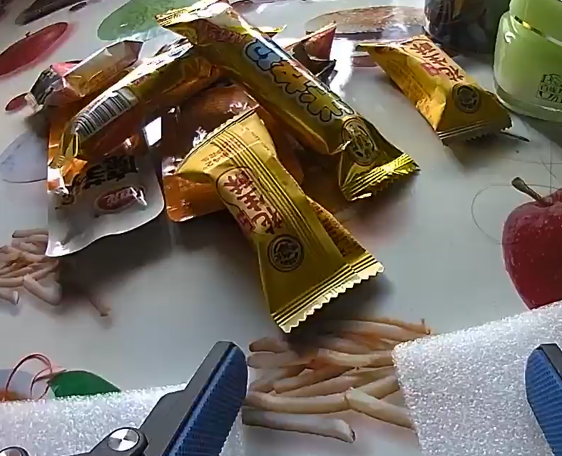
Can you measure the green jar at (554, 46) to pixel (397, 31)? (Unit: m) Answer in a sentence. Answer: distance from the green jar at (554, 46) to pixel (397, 31) is roughly 0.114m
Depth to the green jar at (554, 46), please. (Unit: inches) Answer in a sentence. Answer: In this image, the depth of the green jar at (554, 46) is roughly 5.8in.
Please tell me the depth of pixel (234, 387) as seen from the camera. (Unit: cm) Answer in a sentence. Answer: The range from the camera to pixel (234, 387) is 11.0cm.
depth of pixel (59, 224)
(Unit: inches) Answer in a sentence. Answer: Seen from the camera, pixel (59, 224) lies at a depth of 6.6in.
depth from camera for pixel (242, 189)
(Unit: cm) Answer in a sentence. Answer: The distance between the lens and pixel (242, 189) is 14.3cm.
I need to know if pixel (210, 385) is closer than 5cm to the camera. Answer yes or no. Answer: No
